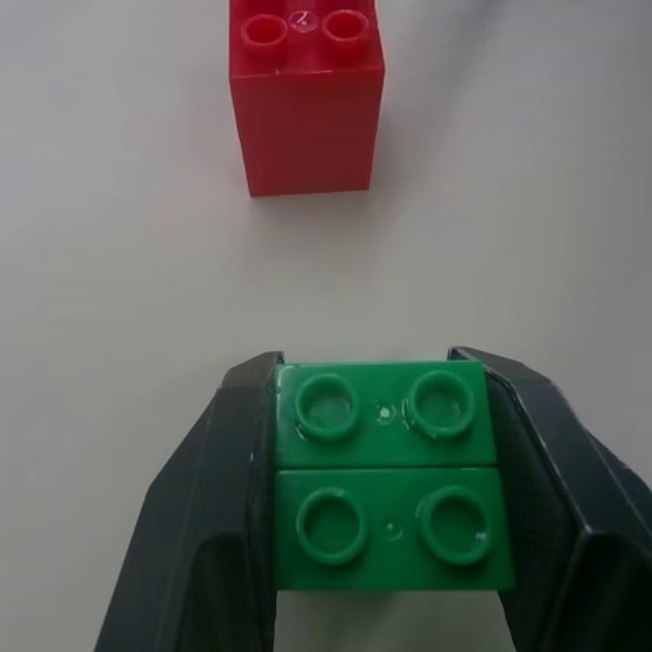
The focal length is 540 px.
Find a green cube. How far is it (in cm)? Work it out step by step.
Location: (355, 530)
Edge pixels: (394, 468), (394, 588)
Span in the image = 588 - 468 = 120 px
Actual span ≈ 1.6 cm
Depth = focal length * actual span / span in the image = 540 * 1.6 / 120 = 7.2 cm
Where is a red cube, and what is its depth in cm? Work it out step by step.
Location: (306, 61)
Edge pixels: (233, 98), (380, 98)
Span in the image = 380 - 233 = 147 px
Actual span ≈ 3.1 cm
Depth = focal length * actual span / span in the image = 540 * 3.1 / 147 = 11.4 cm
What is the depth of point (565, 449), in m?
0.066
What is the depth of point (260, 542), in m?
0.065
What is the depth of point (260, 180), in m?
0.137
